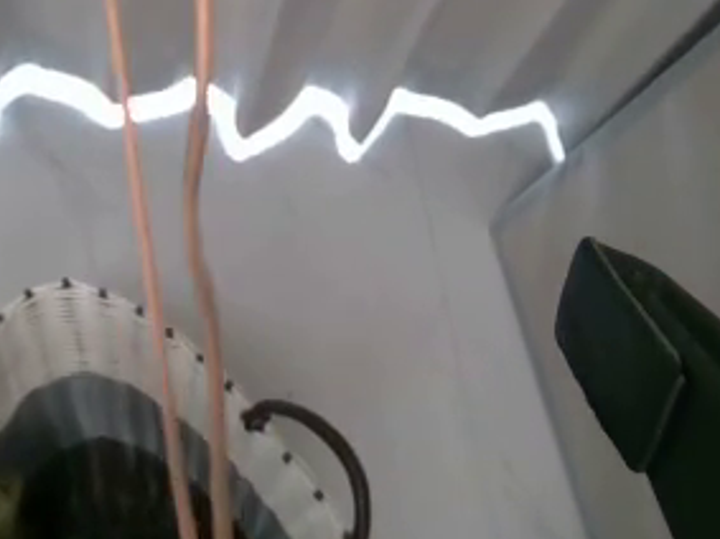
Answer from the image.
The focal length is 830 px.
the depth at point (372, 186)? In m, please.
I'd say 1.36 m.
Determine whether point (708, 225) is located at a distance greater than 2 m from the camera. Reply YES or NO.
NO.
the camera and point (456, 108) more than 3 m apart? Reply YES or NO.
NO.
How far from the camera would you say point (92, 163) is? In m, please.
About 1.22 m.
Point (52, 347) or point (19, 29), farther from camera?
That would be point (19, 29).
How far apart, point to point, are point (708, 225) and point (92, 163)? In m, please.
Close to 0.83 m.
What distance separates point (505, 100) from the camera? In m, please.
The camera is 1.41 m from point (505, 100).
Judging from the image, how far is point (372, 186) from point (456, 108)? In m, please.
I get 0.20 m.
